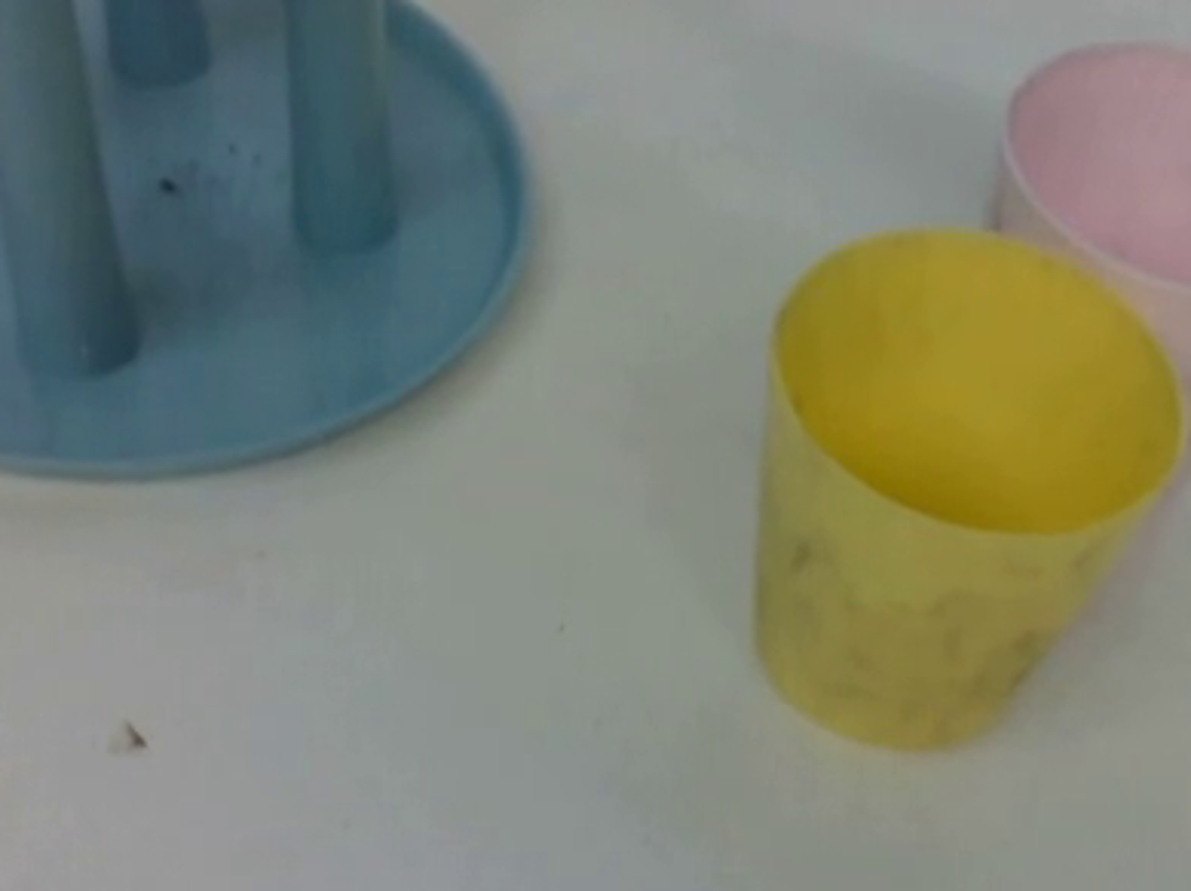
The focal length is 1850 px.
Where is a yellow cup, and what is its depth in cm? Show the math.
Location: (972, 436)
Edges: (950, 741), (992, 237)
Size in pixels = √((992 − 950)² + (741 − 237)²) = 506 px
Actual size ≈ 10.0 cm
Distance = focal length × actual size ÷ size in pixels = 1850 × 10.0 ÷ 506 = 36.6 cm
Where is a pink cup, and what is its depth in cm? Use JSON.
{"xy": [1171, 169], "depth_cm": 41.7}
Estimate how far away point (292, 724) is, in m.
0.363
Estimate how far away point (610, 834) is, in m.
0.361
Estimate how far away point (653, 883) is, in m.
0.356
